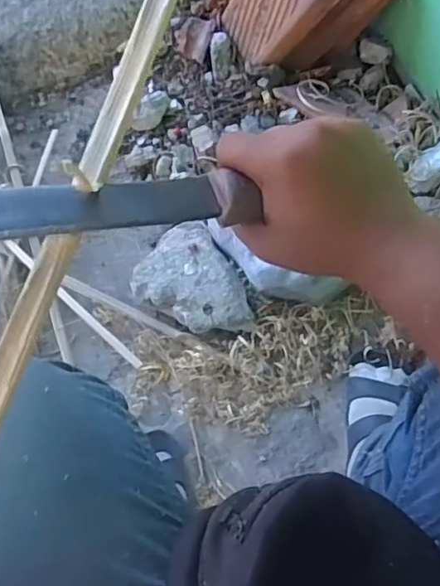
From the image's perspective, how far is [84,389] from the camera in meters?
0.449

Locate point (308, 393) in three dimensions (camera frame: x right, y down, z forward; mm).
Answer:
(125, 140, 824)

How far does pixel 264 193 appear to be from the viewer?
1.083 ft

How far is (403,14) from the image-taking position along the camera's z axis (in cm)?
91.1

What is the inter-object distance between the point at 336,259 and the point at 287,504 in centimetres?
13.6

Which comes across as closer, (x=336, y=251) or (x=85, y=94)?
(x=336, y=251)

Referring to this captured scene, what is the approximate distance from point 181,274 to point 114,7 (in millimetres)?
565

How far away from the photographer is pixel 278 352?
2.734 feet

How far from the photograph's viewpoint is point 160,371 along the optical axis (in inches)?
33.94

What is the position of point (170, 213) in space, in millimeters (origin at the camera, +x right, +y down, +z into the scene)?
(-28, -45, 326)

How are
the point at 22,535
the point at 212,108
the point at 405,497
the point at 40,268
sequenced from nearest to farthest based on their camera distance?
the point at 40,268
the point at 22,535
the point at 405,497
the point at 212,108

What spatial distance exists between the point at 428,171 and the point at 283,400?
40.5 cm

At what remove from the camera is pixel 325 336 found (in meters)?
0.847

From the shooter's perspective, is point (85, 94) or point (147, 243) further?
point (85, 94)

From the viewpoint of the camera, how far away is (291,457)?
2.590 ft

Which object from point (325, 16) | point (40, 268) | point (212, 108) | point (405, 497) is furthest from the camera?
point (212, 108)

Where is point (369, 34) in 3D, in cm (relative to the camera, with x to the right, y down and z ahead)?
(26.7, -46.4, 101.9)

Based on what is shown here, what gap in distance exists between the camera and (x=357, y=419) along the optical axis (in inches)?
29.08

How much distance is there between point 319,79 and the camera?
1004 millimetres

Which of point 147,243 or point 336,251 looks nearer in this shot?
point 336,251

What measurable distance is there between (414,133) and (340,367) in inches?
15.56

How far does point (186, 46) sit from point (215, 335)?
547 millimetres

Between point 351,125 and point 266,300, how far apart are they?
0.555 m
